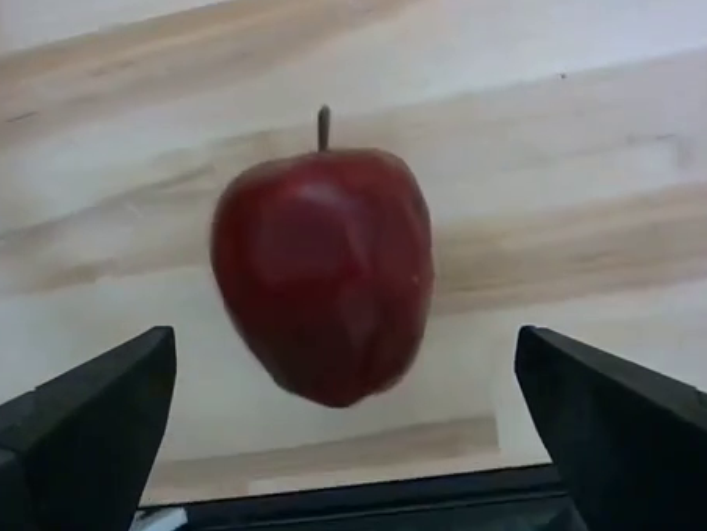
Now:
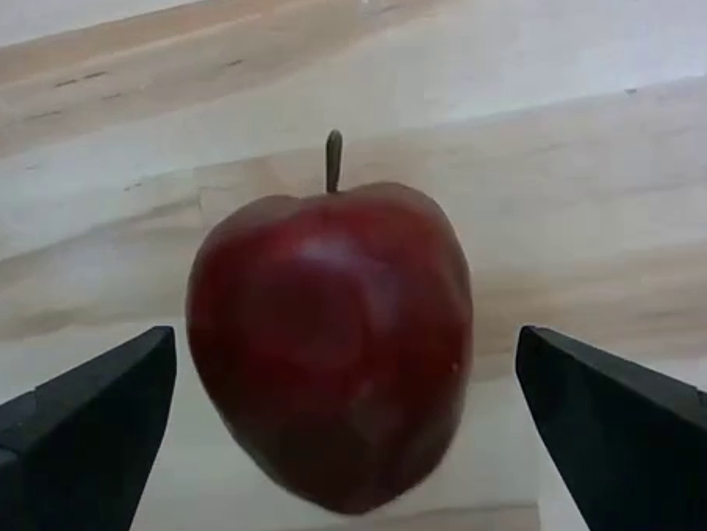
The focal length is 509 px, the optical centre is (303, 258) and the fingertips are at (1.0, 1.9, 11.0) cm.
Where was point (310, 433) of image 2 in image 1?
[308, 336]
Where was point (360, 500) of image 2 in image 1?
[344, 395]
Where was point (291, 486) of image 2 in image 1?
[292, 386]
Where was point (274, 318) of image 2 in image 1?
[280, 244]
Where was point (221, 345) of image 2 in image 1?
[238, 274]
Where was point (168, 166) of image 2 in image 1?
[184, 141]
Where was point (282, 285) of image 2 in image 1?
[286, 221]
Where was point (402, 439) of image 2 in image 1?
[376, 339]
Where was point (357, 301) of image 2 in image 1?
[342, 230]
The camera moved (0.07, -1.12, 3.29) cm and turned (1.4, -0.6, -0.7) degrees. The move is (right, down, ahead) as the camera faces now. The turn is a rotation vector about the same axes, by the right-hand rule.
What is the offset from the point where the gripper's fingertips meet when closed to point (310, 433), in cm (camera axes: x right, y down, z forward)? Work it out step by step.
Same point in image 1: (308, 336)
Lens distortion: small
Corrected for the turn = (308, 336) rotated by (-1.4, 0.6, 0.7) degrees = (312, 349)
Disparity in y = 349 - 433 = -84 px
Pixels from centre = 349 - 258 = 91 px
Depth = (focal length × move down - pixels from centre × move ahead) / disparity = (509 × (-1.12) - 91 × 3.29) / (-84) = (-570.08 - 299.39) / (-84) = -869.47 / (-84) = 10.4 cm
Right of the camera = (x - centre x) × depth / focal length = (310 - 303) × 10.4 / 509 = 0.1 cm
Down from the camera = (y - centre y) × depth / focal length = (433 - 258) × 10.4 / 509 = 3.6 cm
Offset = (right, down, depth) - fingertips = (0.1, 3.6, 10.4) - (1.0, 1.9, 11.0) = (-0.9, 1.7, -0.6) cm
Is that point where the fingertips would close? maybe
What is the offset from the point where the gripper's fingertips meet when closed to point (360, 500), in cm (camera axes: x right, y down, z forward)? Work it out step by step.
Same point in image 1: (344, 395)
Lens distortion: small
Corrected for the turn = (344, 395) rotated by (-1.4, 0.6, 0.7) degrees = (348, 409)
Disparity in y = 409 - 500 = -91 px
Pixels from centre = 409 - 258 = 151 px
Depth = (focal length × move down - pixels from centre × move ahead) / disparity = (509 × (-1.12) - 151 × 3.29) / (-91) = (-570.08 - 496.79) / (-91) = -1066.87 / (-91) = 11.7 cm
Right of the camera = (x - centre x) × depth / focal length = (360 - 303) × 11.7 / 509 = 1.3 cm
Down from the camera = (y - centre y) × depth / focal length = (500 - 258) × 11.7 / 509 = 5.6 cm
Offset = (right, down, depth) - fingertips = (1.3, 5.6, 11.7) - (1.0, 1.9, 11.0) = (0.3, 3.7, 0.7) cm
Is that point where the fingertips would close? no
